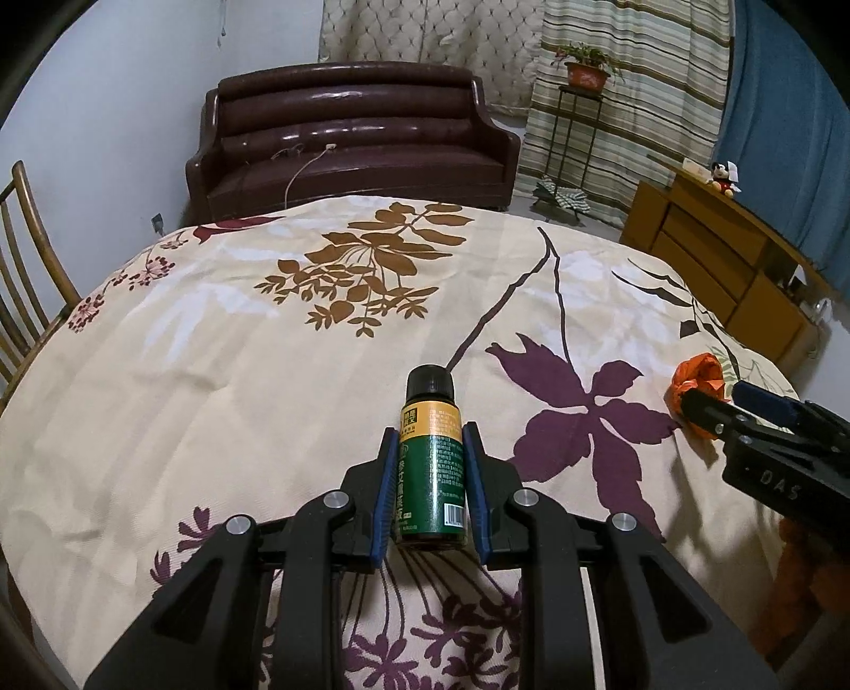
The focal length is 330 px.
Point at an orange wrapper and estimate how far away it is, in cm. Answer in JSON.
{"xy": [700, 372], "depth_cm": 15.4}
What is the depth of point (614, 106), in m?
1.470
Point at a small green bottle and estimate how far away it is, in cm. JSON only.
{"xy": [429, 497], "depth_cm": 9.2}
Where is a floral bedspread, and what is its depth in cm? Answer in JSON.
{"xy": [237, 365], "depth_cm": 16.3}
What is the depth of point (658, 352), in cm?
20.3
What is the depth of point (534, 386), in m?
0.173
